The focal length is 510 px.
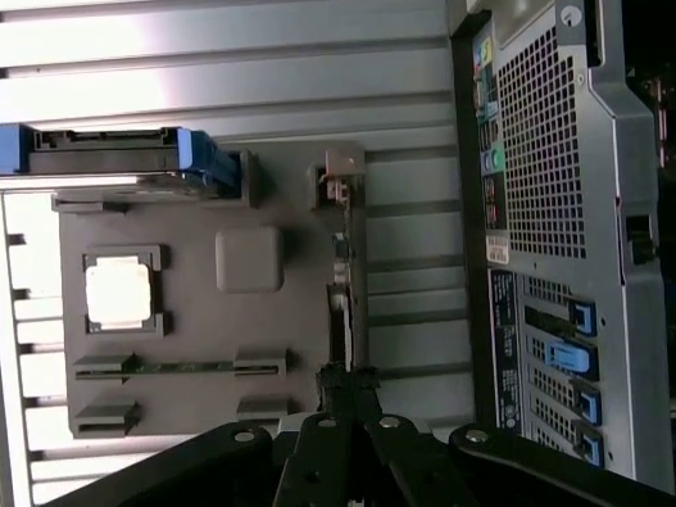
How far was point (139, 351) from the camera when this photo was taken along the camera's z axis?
1.174 ft

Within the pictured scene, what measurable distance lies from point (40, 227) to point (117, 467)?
7.33 inches

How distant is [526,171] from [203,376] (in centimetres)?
25.5

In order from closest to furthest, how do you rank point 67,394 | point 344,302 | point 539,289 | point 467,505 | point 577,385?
point 467,505, point 577,385, point 344,302, point 539,289, point 67,394

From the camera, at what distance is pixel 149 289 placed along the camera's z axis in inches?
13.47

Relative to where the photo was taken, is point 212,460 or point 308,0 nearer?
point 212,460

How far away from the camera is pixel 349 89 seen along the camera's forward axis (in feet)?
1.190

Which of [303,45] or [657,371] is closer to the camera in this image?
[657,371]

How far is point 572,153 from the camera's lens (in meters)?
0.234

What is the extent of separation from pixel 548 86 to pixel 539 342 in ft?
0.546

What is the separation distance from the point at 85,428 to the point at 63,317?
0.257 feet

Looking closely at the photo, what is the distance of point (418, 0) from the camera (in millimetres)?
361

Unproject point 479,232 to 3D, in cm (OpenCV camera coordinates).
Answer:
(9.8, -1.5, 35.6)

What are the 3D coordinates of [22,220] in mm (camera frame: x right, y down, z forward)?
(-229, -24, 356)

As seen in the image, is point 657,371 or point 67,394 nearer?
point 657,371

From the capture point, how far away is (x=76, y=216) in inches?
13.80

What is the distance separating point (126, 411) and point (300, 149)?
0.724 feet

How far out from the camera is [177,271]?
1.170 ft

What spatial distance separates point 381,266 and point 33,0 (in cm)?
31.8

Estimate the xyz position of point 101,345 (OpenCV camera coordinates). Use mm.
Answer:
(-168, 66, 353)

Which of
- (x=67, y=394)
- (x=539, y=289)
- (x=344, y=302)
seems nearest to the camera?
(x=344, y=302)

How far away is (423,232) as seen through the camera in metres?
0.372

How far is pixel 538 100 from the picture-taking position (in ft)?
0.859
